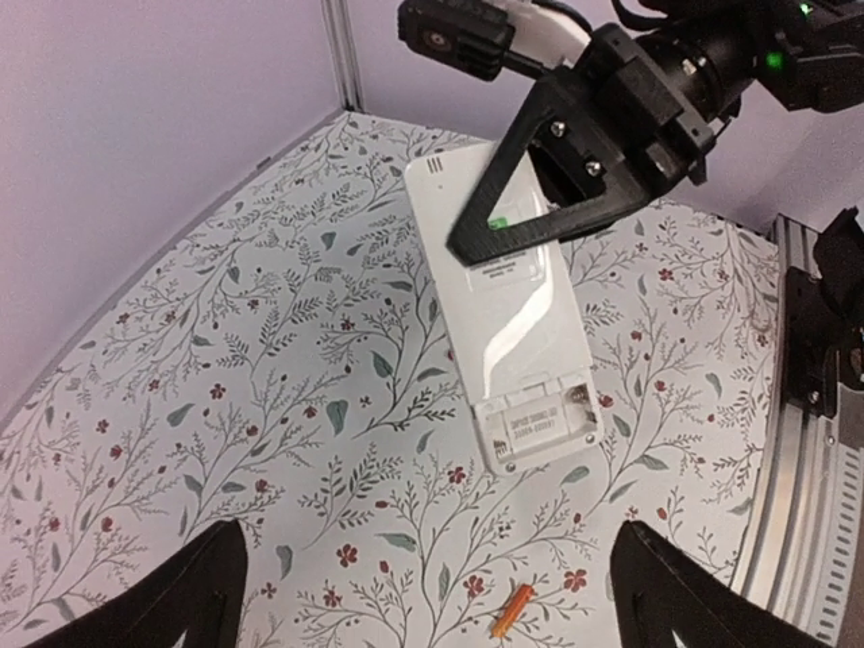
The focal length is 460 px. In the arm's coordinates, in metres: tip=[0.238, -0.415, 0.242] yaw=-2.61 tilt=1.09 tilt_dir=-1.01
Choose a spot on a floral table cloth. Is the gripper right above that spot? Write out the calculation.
Floral table cloth: at (267, 385)
Going straight down, the gripper lands at: (447, 602)
Offset right in the image ≈ -0.163 m
Offset up in the image ≈ 0.184 m
Image right, in the arm's axes = (cos(yaw), sin(yaw)) = (cos(-2.61), sin(-2.61)) = (-0.862, -0.507)
Image up, in the arm's axes = (-sin(yaw), cos(yaw)) = (0.507, -0.862)
Move = offset right × image right + offset up × image up = -0.163 × (-0.862, -0.507) + 0.184 × (0.507, -0.862) = (0.234, -0.076) m
Target = tip + move = (0.238, -0.415) + (0.234, -0.076) = (0.472, -0.491) m
Distance to move = √(0.234² + (-0.076)²) = 0.246 m
Lined up (within 0.02 m)? 0.246 ≥ 0.02, so no
